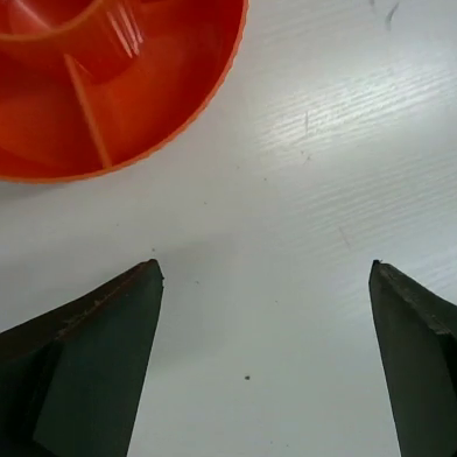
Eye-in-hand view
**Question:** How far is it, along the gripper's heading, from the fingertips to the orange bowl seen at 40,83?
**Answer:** That'd be 11.7 cm.

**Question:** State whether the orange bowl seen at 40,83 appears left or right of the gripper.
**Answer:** Confirmed: left.

